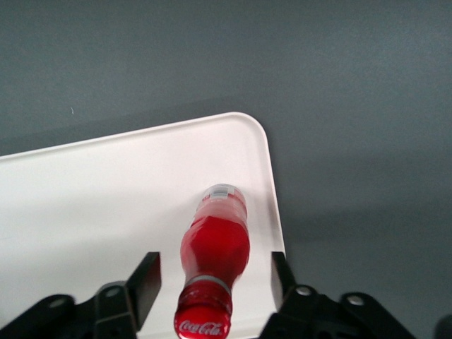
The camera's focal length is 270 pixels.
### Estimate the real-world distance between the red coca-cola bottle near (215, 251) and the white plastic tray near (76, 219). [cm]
21.5 cm

